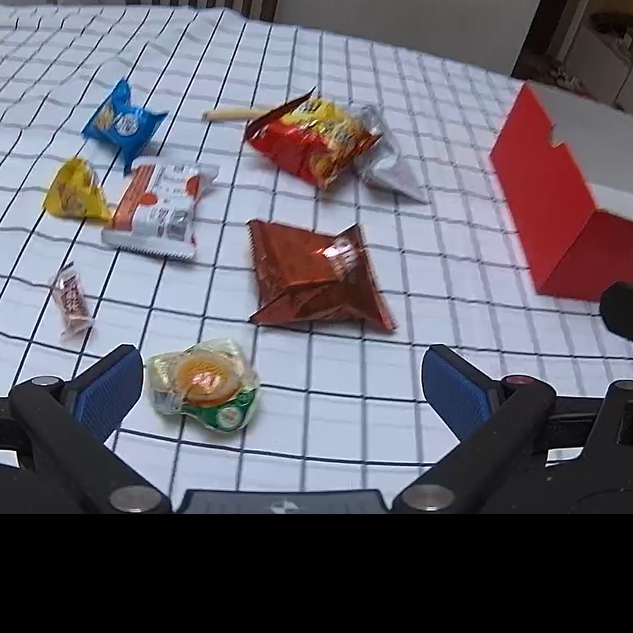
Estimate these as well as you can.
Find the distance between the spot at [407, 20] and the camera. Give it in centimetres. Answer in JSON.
{"answer_cm": 134.0}
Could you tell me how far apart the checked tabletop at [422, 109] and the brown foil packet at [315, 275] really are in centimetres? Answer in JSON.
{"answer_cm": 36.7}
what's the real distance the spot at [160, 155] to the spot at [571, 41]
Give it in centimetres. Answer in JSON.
{"answer_cm": 324.3}
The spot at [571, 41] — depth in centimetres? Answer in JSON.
{"answer_cm": 277.3}
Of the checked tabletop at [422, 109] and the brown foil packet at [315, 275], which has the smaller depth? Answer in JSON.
{"answer": "brown foil packet"}
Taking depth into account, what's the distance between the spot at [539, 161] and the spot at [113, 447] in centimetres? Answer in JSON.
{"answer_cm": 44.3}
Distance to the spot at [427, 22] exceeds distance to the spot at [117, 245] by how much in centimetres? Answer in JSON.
{"answer_cm": 97.7}
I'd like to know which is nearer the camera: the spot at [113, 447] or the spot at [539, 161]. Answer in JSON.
{"answer": "spot at [113, 447]"}
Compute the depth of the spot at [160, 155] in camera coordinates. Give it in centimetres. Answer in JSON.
{"answer_cm": 45.9}
